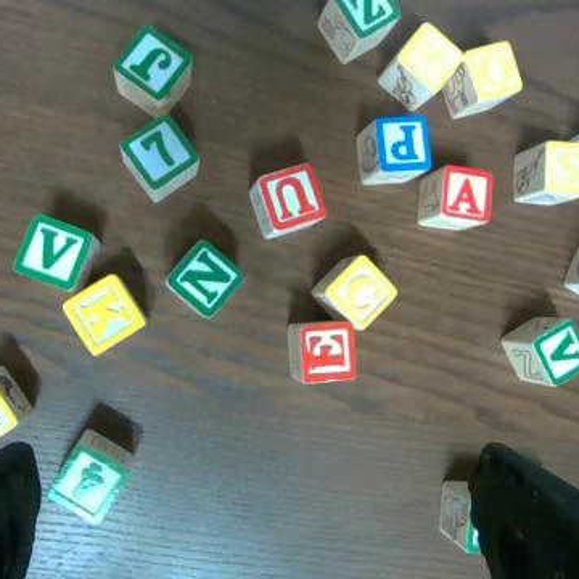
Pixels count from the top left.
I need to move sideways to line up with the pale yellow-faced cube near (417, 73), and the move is 9.2 centimeters right.
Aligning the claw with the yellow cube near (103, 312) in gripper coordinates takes 7.1 centimeters left and 5.0 centimeters down.
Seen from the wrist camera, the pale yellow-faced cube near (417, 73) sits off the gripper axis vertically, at 5.3 centimeters up.
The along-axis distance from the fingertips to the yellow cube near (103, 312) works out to 15.3 centimeters.
